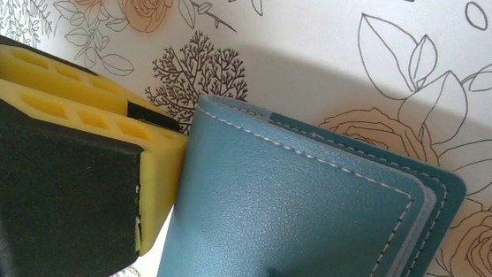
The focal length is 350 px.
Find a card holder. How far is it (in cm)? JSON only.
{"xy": [297, 206], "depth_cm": 8.4}
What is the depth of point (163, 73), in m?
0.135
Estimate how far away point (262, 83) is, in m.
0.113
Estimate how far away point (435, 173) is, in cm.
8.5
